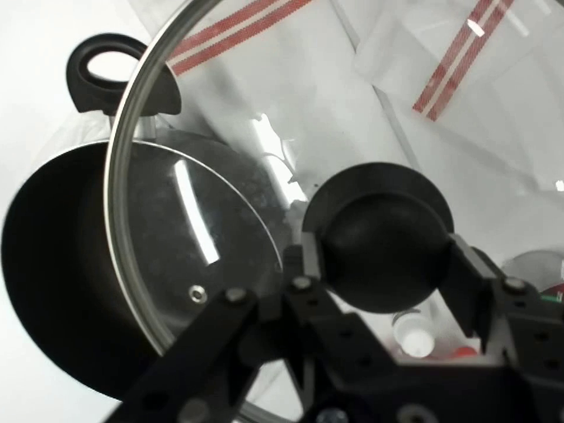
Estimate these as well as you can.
Q1. What's the range from the camera to the pot at (69, 258)?
A1. 446 mm.

Q2. What's the range from the camera to point (451, 18)?
A2. 369 mm.

Q3. What's the range from the camera to point (400, 161)?
A3. 410 mm.

